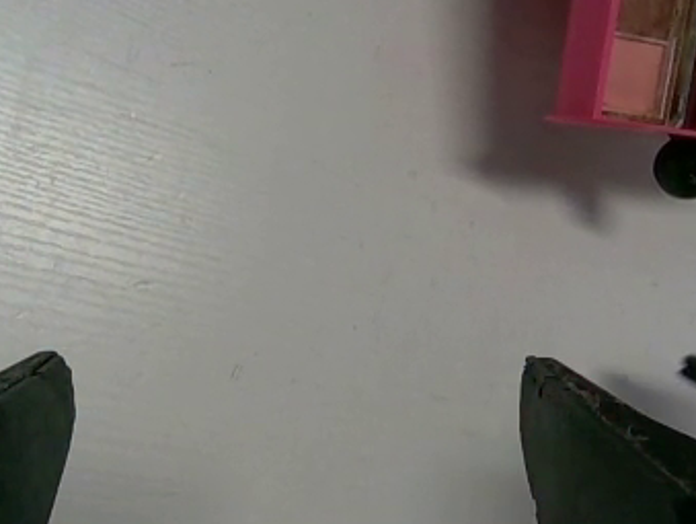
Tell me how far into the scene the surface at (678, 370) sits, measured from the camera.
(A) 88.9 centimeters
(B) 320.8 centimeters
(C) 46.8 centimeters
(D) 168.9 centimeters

C

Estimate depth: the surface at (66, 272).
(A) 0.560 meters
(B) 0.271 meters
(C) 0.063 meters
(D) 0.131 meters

B

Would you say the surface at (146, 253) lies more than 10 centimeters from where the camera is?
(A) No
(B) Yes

B

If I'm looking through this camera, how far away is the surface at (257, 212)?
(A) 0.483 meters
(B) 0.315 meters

B

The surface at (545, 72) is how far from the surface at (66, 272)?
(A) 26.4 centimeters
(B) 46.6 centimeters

A

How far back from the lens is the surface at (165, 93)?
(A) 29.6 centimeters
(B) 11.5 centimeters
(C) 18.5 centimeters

A

